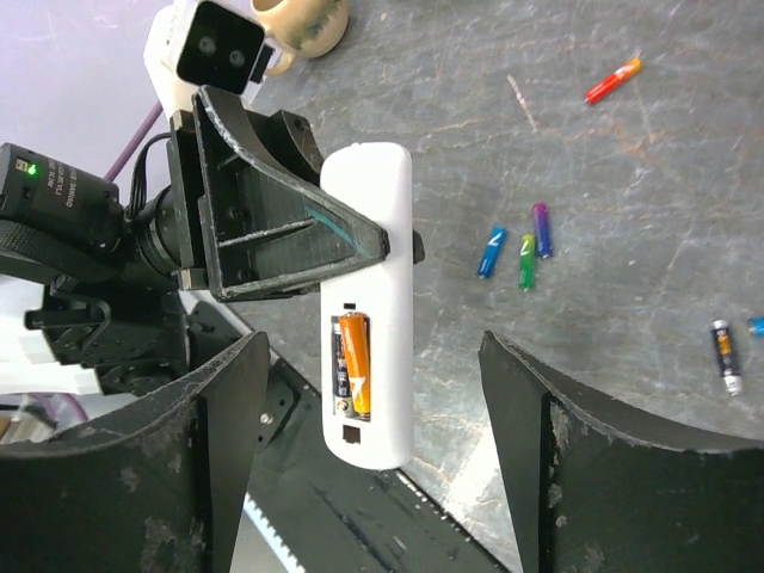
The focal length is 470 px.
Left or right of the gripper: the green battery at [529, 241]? right
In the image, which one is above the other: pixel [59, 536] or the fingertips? the fingertips
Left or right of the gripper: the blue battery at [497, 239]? right
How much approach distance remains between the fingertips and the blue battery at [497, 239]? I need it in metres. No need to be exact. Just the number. 0.18
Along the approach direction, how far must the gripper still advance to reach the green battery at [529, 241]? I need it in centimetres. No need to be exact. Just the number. 17
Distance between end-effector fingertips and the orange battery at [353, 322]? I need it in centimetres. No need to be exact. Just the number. 4
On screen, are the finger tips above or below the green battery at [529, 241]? below
